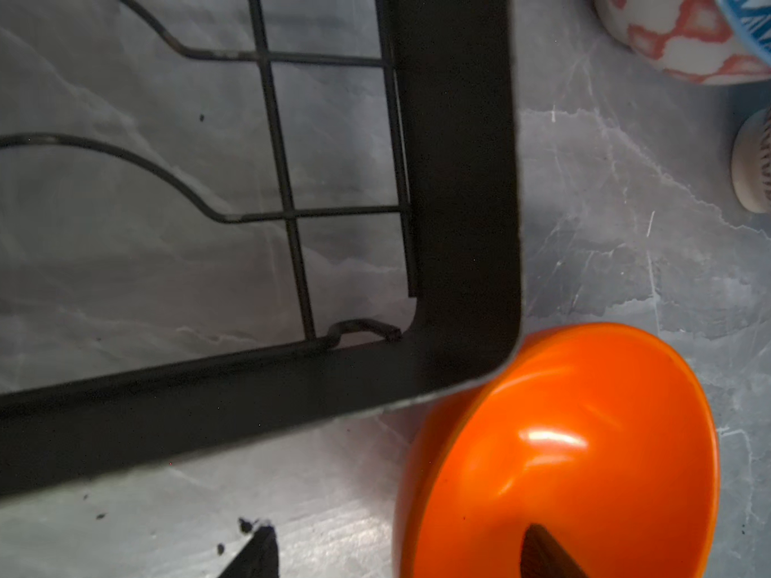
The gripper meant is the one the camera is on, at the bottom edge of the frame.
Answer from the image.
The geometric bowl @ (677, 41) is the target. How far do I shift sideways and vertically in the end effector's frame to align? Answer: right: 90 millimeters and up: 111 millimeters
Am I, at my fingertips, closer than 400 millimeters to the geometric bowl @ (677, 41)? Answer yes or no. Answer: yes
